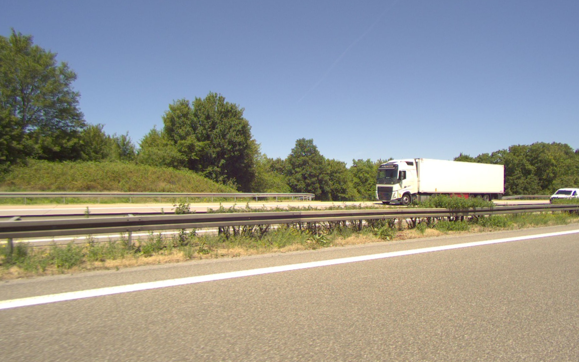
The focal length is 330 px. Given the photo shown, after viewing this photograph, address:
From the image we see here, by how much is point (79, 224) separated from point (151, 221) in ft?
4.21

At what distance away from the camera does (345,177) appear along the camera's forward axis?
247 feet

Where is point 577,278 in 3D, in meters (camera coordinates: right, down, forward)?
(4.68, 1.53, 5.38)

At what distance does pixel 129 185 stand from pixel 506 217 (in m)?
26.6

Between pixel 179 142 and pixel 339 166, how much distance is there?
150ft

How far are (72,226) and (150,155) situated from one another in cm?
2966

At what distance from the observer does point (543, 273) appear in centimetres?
569

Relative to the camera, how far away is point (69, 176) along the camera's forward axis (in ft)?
84.0

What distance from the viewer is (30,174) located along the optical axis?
24.4 meters

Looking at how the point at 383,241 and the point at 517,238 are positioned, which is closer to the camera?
the point at 383,241

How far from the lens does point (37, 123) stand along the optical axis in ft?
96.1

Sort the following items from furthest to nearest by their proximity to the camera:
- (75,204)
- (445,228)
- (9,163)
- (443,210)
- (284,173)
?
(284,173) → (9,163) → (75,204) → (443,210) → (445,228)

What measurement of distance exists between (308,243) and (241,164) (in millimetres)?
32594

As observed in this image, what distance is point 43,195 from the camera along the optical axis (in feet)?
76.5

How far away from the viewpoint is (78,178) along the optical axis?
25.8 meters

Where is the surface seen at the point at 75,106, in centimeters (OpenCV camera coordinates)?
(-2077, -694, 3155)

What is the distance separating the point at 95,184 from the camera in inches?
1035

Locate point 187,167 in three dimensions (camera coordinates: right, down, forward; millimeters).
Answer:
(-11256, -1422, 35961)

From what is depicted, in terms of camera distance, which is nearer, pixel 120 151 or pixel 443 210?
pixel 443 210

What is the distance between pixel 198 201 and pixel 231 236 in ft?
56.9

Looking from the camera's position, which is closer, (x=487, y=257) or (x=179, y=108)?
(x=487, y=257)

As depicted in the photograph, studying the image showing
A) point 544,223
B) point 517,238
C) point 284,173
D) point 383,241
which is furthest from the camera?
point 284,173

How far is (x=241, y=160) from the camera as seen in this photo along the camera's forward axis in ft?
128
